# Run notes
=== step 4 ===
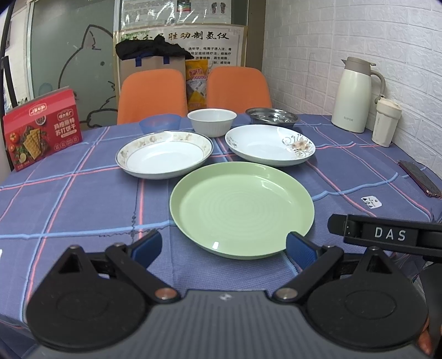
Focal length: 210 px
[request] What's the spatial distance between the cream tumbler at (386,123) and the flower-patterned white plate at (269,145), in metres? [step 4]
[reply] 0.397 m
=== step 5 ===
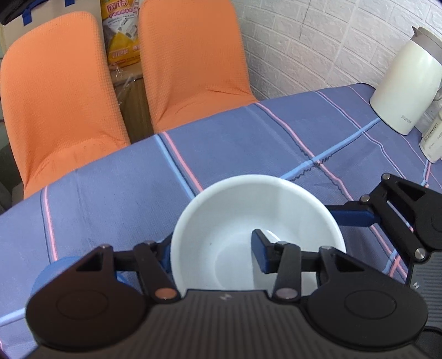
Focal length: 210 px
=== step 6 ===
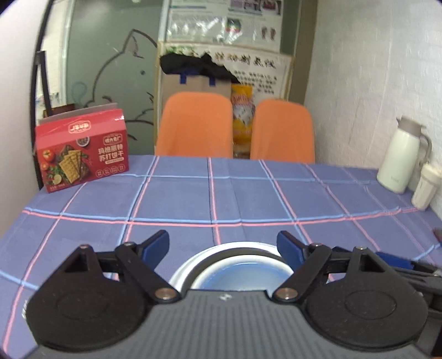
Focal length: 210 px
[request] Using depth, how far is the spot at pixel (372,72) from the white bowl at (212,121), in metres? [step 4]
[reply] 0.563 m
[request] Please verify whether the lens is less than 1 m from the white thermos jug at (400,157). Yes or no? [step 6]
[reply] yes
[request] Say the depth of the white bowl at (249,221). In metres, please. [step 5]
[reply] 0.137 m
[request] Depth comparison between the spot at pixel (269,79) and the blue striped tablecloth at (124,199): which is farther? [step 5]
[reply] the spot at pixel (269,79)
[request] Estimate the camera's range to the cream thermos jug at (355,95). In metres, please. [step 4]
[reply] 0.523 m
